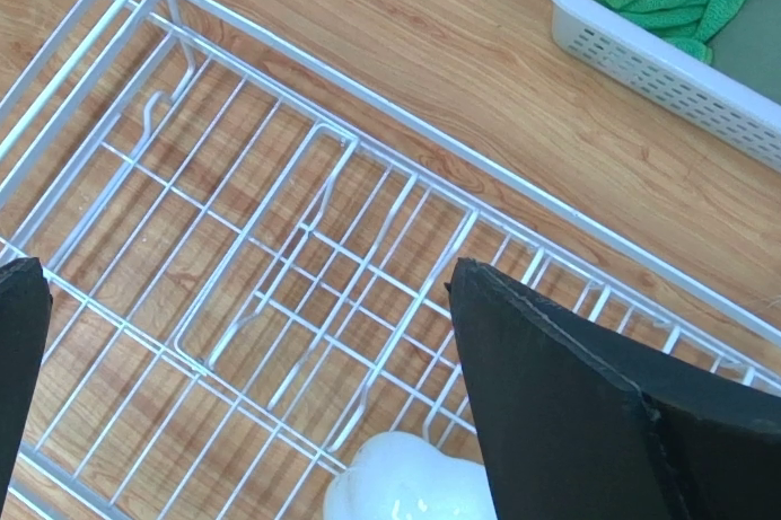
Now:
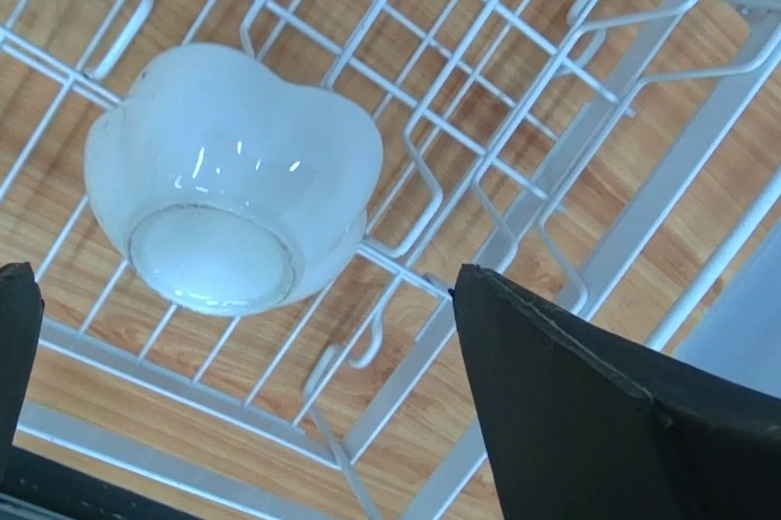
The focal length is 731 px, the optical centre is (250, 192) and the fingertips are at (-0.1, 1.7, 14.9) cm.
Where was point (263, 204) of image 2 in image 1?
out of view
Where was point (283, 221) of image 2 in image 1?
out of view
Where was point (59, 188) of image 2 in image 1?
out of view
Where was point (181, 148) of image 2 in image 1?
[383, 497]
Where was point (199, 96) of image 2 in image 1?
[394, 464]
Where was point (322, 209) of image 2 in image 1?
out of view
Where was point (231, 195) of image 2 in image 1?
out of view
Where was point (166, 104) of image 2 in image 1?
[374, 469]
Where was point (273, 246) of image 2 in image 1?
out of view
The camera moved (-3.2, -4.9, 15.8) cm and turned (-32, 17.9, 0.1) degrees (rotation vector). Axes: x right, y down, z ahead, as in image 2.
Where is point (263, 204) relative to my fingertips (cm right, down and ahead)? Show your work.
Same point in image 1: out of view, so can't triangulate
Depth ≈ 20.4 cm
Right of the camera = (x − centre x) × depth / focal length = (263 − 250) × 20.4 / 731 = 0.4 cm
Down from the camera = (y − centre y) × depth / focal length = (204 − 192) × 20.4 / 731 = 0.3 cm
From the fingertips = (right, down, depth) − fingertips = (0.4, 0.3, 20.4) − (-0.1, 1.7, 14.9) = (0.5, -1.4, 5.5) cm
Between the fingers? no
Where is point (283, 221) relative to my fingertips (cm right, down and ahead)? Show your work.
Same point in image 1: out of view, so can't triangulate
Depth ≈ 20.6 cm
Right of the camera = (x − centre x) × depth / focal length = (283 − 250) × 20.6 / 731 = 0.9 cm
Down from the camera = (y − centre y) × depth / focal length = (221 − 192) × 20.6 / 731 = 0.8 cm
From the fingertips = (right, down, depth) − fingertips = (0.9, 0.8, 20.6) − (-0.1, 1.7, 14.9) = (1.0, -0.9, 5.7) cm
Between the fingers? no
